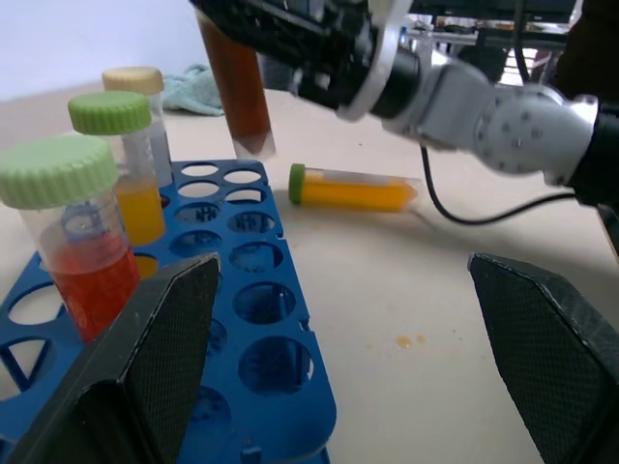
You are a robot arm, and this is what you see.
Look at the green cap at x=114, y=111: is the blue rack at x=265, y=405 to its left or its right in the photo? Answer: right
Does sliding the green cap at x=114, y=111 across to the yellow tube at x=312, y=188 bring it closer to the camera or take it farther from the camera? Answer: farther
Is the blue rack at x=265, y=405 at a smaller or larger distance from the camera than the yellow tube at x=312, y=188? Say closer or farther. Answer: closer
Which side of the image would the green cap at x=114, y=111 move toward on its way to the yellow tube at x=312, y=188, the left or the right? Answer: right
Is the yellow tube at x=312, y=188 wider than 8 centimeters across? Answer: no
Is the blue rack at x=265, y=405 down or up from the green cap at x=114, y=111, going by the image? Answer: down
